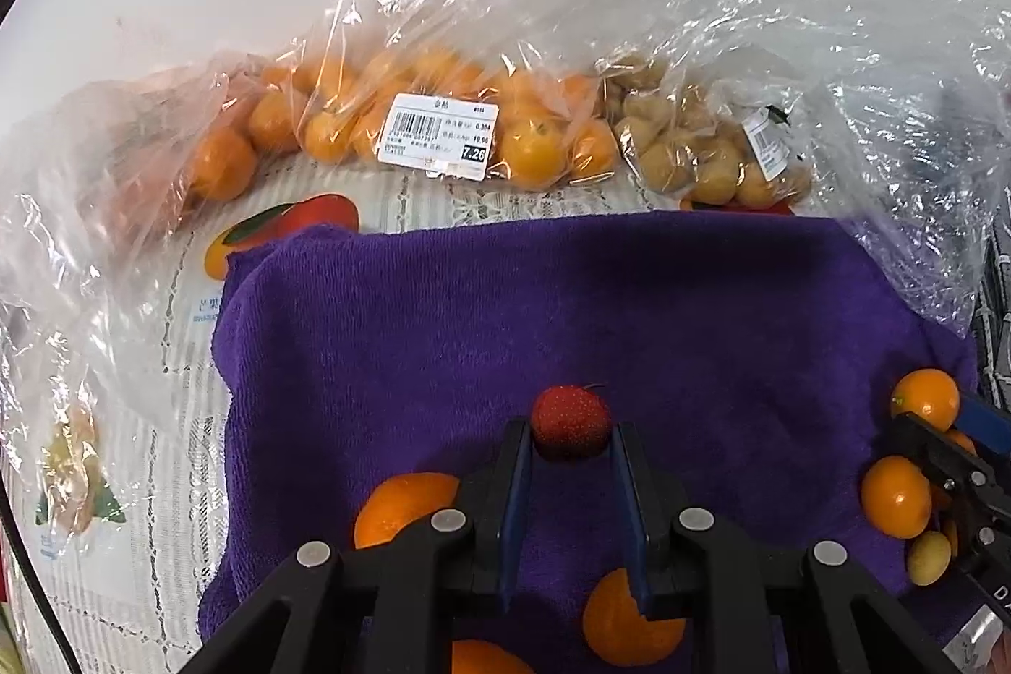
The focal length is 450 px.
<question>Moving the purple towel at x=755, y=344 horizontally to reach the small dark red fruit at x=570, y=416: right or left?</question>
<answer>left</answer>
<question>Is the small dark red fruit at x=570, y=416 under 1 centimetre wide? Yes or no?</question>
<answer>no</answer>
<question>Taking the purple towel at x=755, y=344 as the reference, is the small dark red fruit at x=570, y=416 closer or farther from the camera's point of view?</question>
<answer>closer</answer>
